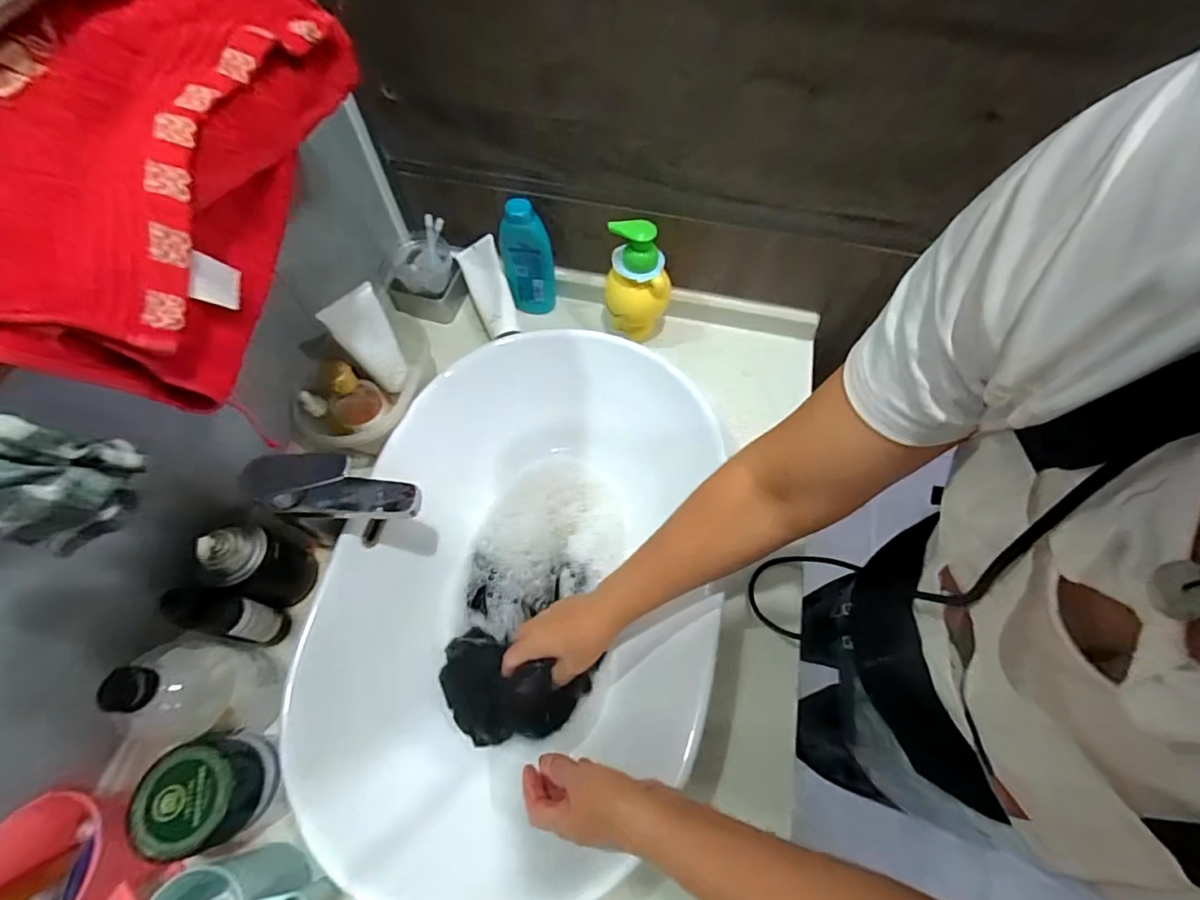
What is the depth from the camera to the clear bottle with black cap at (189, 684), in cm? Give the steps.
Edges: (96, 699), (283, 677)
Actual size across the view ~ 16.0 cm
Size in the image = sqrt((283 - 96)**2 + (699 - 677)**2) = 188 px
Focal length ~ 510 px
Distance from the camera = focal length * actual size / size in the image = 510 * 16.0 / 188 = 43.4 cm
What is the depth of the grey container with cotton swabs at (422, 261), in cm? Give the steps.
Edges: (428, 213), (428, 321)
Actual size across the view ~ 15.0 cm
Size in the image = 321 - 213 = 108 px
Distance from the camera = focal length * actual size / size in the image = 510 * 15.0 / 108 = 70.8 cm
